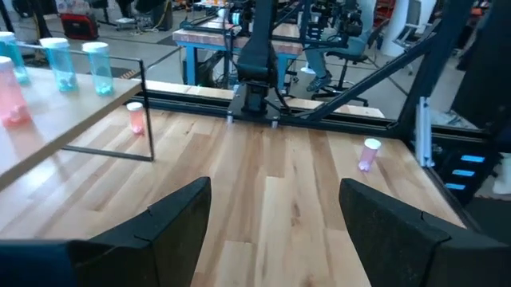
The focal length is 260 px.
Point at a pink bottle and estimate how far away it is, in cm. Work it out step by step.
Pixel: (136, 108)
Edge pixels: (133, 102), (140, 134)
Apparent span = √((140 − 133)² + (134 − 102)²) = 33 px
Actual span ≈ 6.7 cm
Distance = focal length × actual span / apparent span = 260 × 6.7 / 33 = 52.8 cm
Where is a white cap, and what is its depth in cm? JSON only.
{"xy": [52, 43], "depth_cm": 31.0}
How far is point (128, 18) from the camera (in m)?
5.015
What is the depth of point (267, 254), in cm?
32.7
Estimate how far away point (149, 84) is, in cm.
75.3
